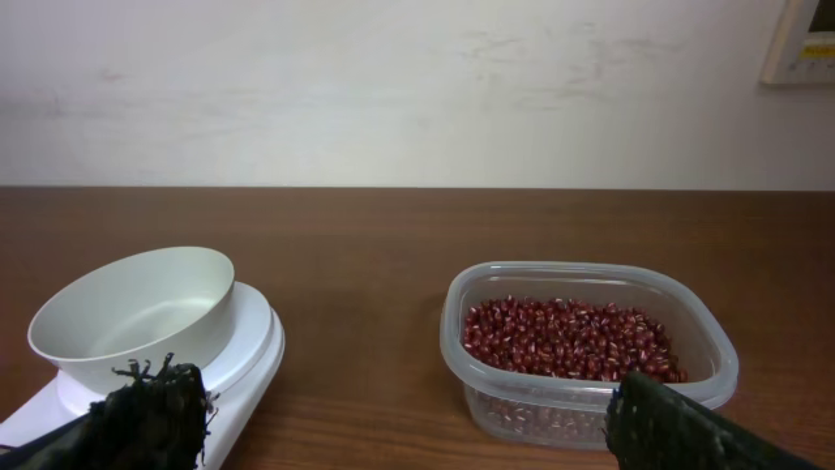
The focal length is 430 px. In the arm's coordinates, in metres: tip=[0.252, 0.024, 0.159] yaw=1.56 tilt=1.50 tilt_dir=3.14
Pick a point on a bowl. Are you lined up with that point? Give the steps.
Bowl: at (144, 311)
Going straight down, the gripper lands: below the image
Error right in the image ≈ -0.219 m
Error up in the image ≈ 0.190 m
Image right, in the arm's axes = (cos(yaw), sin(yaw)) = (cos(1.56), sin(1.56)) = (0.011, 1.000)
Image up, in the arm's axes = (-sin(yaw), cos(yaw)) = (-1.000, 0.011)
Move = error right × image right + error up × image up = -0.219 × (0.011, 1.000) + 0.190 × (-1.000, 0.011) = (-0.192, -0.217) m
Target = tip + move = (0.252, 0.024) + (-0.192, -0.217) = (0.060, -0.193) m
Length of the move = √((-0.192)² + (-0.217)²) = 0.290 m
Lined up (within 0.02 m)? 0.290 ≥ 0.02, so no
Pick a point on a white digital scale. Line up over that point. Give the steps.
White digital scale: at (239, 374)
Going straight down, the gripper lands: below the image
Error right in the image ≈ -0.126 m
Error up in the image ≈ 0.136 m
Image right, in the arm's axes = (cos(yaw), sin(yaw)) = (cos(1.56), sin(1.56)) = (0.011, 1.000)
Image up, in the arm's axes = (-sin(yaw), cos(yaw)) = (-1.000, 0.011)
Move = error right × image right + error up × image up = -0.126 × (0.011, 1.000) + 0.136 × (-1.000, 0.011) = (-0.137, -0.125) m
Target = tip + move = (0.252, 0.024) + (-0.137, -0.125) = (0.115, -0.101) m
Length of the move = √((-0.137)² + (-0.125)²) = 0.185 m
Lined up to begin with (within 0.02 m)? 0.185 ≥ 0.02, so no
